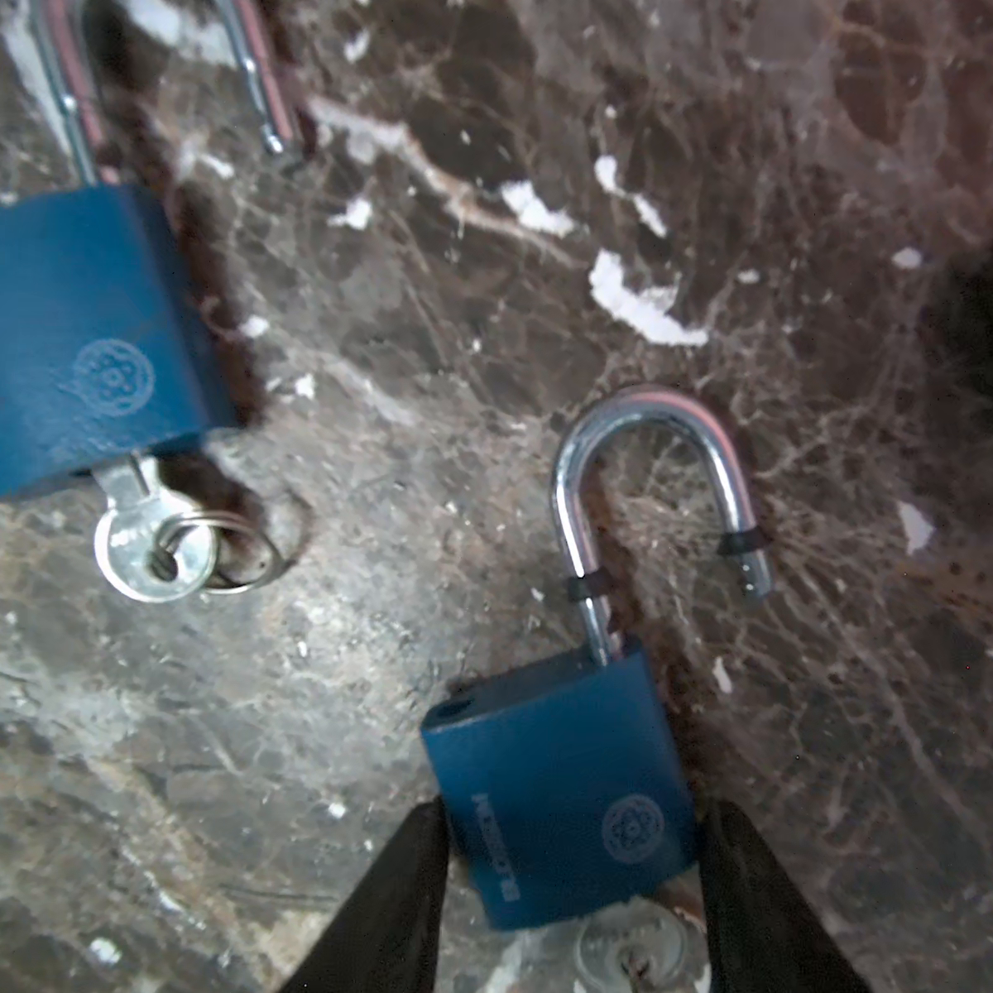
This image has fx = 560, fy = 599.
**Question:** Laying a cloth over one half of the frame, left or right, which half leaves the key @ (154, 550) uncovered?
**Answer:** Right.

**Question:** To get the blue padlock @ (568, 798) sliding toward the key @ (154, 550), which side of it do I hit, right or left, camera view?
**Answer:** Right.

